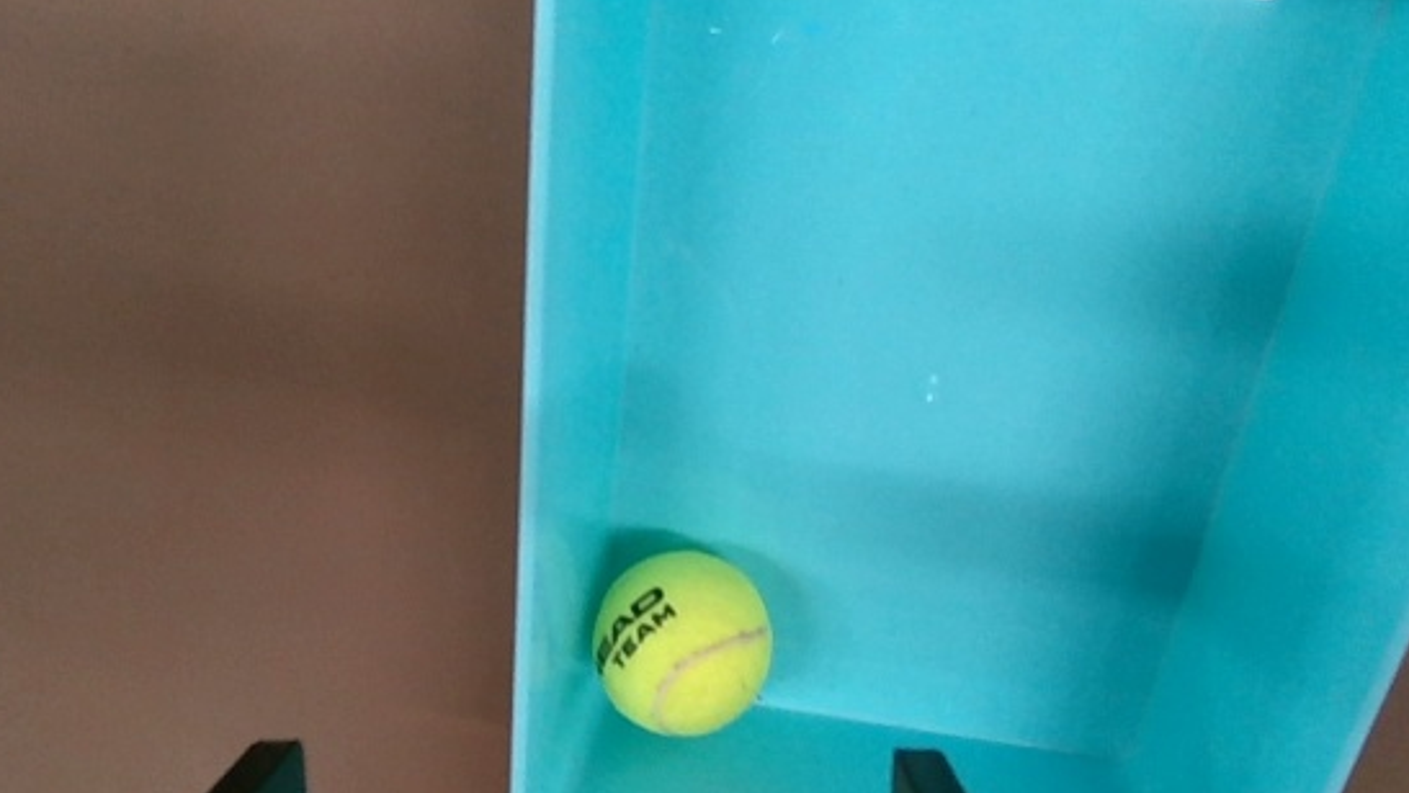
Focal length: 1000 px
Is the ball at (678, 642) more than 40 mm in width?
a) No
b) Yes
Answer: b)
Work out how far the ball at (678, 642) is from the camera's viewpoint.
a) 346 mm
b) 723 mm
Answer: a)
